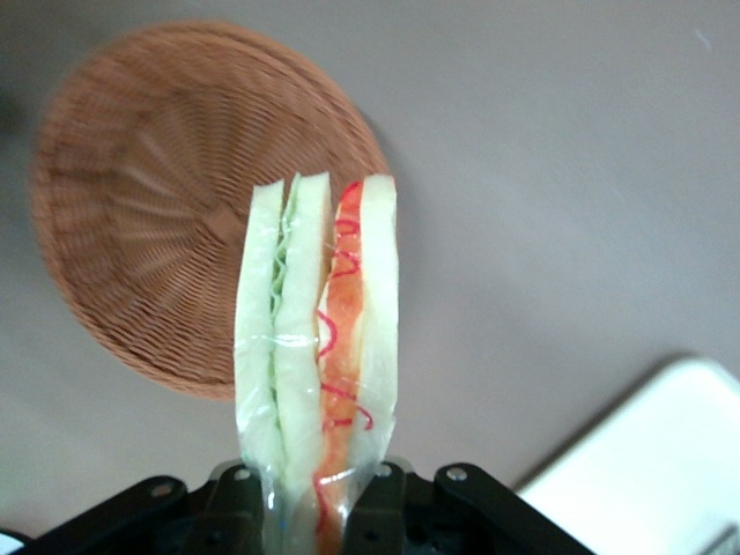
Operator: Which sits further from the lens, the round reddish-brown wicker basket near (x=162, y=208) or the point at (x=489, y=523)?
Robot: The round reddish-brown wicker basket near (x=162, y=208) is deeper.
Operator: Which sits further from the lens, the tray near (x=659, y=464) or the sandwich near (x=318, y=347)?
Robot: The tray is deeper.
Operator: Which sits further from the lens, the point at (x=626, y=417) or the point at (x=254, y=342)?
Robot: The point at (x=626, y=417) is deeper.
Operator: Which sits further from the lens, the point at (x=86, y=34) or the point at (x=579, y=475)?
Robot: The point at (x=579, y=475) is deeper.
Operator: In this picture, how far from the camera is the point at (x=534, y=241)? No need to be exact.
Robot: Roughly 38 centimeters.
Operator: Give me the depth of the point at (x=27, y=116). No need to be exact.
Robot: It's 39 centimeters away.
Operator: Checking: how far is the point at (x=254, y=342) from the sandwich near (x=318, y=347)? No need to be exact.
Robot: About 2 centimeters apart.
